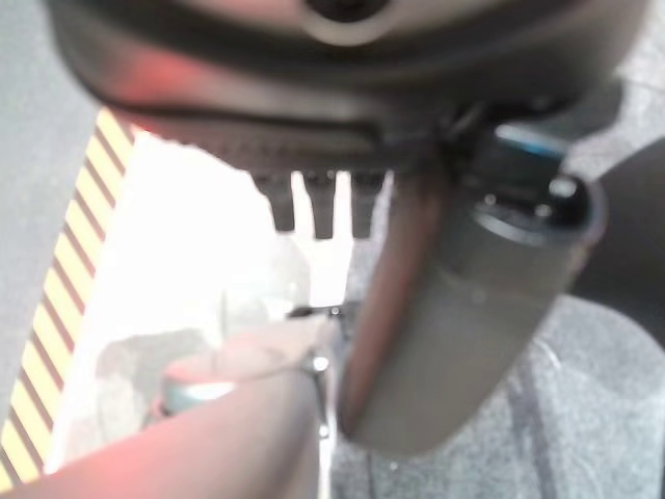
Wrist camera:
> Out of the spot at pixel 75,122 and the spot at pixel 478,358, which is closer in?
spot at pixel 478,358
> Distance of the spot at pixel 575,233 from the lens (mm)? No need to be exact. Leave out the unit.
50
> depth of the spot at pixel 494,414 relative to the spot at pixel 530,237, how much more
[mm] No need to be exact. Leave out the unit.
442
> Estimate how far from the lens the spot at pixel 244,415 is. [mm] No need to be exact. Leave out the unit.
73
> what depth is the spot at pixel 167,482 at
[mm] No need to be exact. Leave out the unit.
67
